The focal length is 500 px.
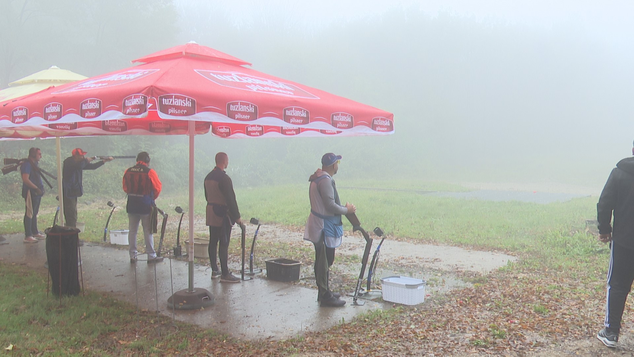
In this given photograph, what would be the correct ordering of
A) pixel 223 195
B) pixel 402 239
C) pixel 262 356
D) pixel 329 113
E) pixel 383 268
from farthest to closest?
pixel 402 239
pixel 383 268
pixel 223 195
pixel 329 113
pixel 262 356

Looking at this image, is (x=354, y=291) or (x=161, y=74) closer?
(x=161, y=74)

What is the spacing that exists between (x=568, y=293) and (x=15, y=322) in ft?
20.1

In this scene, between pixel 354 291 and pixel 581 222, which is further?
pixel 581 222

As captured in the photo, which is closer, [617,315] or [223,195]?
[617,315]

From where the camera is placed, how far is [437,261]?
27.5 ft

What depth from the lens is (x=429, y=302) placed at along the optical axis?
5797 mm

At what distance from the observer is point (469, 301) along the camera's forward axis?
5824 millimetres

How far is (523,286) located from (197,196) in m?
17.0

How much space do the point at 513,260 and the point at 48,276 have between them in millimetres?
6934

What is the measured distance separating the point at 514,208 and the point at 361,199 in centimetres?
578

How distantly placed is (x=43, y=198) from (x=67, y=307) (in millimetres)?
14791

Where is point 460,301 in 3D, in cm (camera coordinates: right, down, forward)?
(167, 143, 581)

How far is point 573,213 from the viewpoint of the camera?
14.4 meters

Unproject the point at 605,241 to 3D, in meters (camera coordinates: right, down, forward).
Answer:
(2.60, 0.56, 4.52)

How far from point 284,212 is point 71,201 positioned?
7.35m

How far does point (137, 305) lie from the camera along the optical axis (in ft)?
17.2

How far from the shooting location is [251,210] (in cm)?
1622

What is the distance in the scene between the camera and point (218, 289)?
6.27 metres

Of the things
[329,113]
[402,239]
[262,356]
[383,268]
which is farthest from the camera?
[402,239]

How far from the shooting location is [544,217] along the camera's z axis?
1368 cm

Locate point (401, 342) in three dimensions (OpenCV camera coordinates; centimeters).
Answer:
(76, 147, 450)

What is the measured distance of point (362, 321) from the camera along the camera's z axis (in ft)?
16.6
